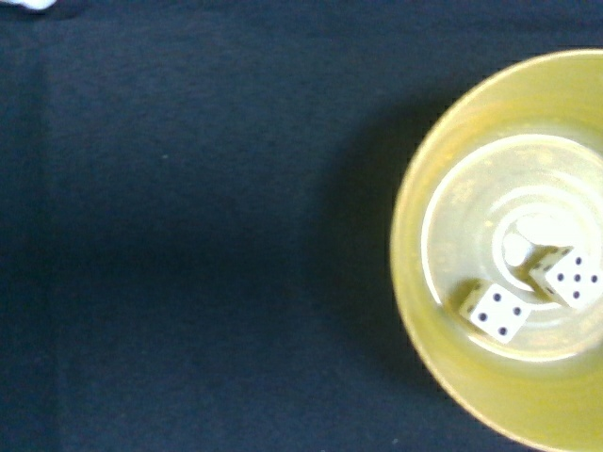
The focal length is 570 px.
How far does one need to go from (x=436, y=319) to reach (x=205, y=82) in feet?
0.409

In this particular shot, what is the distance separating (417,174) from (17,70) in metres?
0.156

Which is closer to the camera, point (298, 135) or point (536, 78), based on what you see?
point (536, 78)

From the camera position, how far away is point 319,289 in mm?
218

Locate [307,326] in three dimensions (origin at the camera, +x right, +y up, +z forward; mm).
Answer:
(2, -38, 218)

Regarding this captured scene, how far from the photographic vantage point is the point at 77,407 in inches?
8.64

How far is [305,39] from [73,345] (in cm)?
14.6

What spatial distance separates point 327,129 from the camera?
0.219 meters

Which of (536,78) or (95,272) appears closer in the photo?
(536,78)

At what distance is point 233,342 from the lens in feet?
0.717

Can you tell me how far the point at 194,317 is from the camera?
8.62 inches

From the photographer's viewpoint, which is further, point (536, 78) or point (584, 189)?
point (584, 189)

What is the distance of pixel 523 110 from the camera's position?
0.204 m

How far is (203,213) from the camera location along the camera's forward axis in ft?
0.718

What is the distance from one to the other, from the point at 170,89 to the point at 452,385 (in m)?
0.146

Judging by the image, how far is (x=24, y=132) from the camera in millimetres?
220

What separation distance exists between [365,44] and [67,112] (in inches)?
4.57

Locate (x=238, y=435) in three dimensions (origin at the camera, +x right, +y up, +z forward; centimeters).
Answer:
(-2.4, -7.9, 21.8)

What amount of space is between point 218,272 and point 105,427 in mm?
73

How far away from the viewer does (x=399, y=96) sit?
21.8cm

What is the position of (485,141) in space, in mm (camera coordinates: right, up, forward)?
(68, 32, 215)
